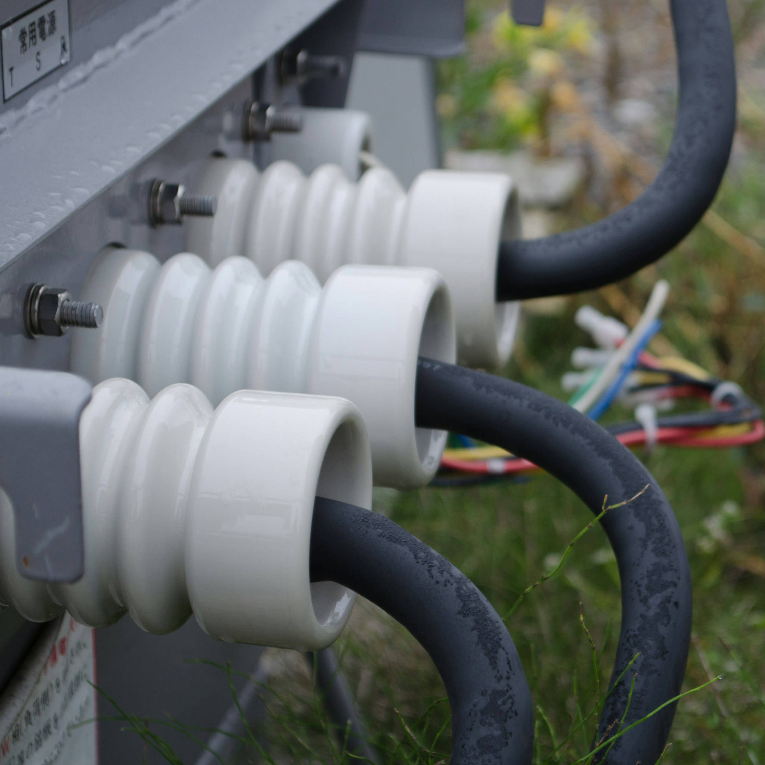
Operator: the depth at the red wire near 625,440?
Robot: 0.696 metres
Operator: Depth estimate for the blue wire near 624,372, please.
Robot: 0.722 metres
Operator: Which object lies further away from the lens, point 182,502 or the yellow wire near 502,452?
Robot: the yellow wire near 502,452
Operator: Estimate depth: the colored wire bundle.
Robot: 0.746 metres
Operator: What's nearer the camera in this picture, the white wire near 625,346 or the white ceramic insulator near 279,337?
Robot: the white ceramic insulator
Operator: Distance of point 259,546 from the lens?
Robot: 0.475 metres
